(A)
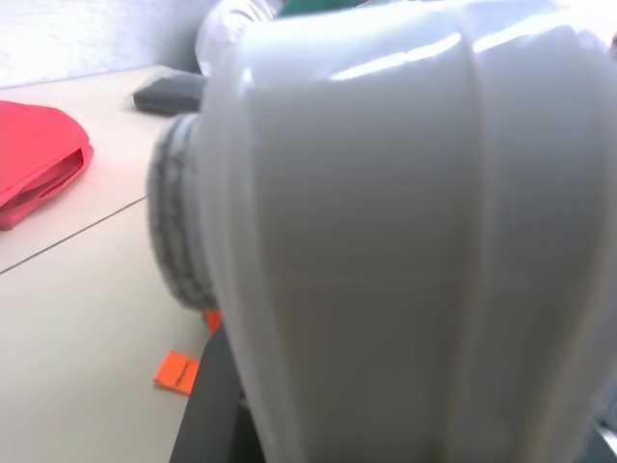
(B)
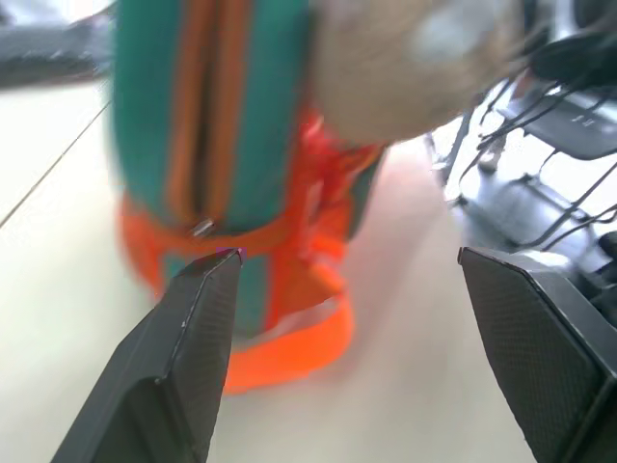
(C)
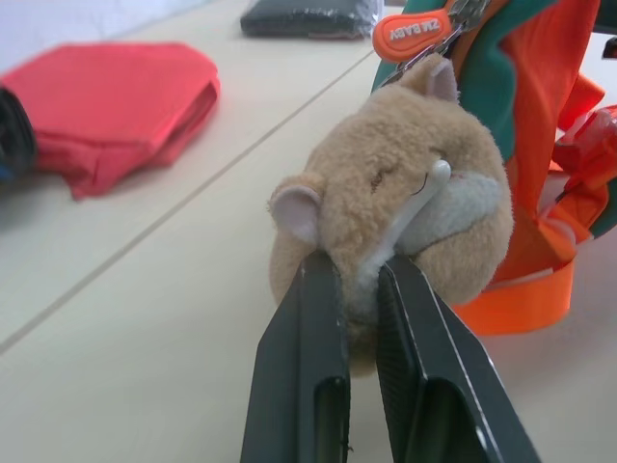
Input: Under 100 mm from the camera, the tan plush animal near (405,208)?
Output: yes
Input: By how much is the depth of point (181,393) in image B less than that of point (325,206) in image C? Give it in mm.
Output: 26 mm
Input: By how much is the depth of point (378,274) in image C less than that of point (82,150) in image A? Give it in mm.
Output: 317 mm
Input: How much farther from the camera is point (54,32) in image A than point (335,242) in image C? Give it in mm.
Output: 528 mm
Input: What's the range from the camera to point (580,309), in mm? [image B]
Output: about 66 mm
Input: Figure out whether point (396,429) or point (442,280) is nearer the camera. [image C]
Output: point (396,429)
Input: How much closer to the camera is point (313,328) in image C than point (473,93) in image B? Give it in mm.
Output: 61 mm
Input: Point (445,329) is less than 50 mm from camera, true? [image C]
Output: no
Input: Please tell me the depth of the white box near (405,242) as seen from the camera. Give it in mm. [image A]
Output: about 42 mm
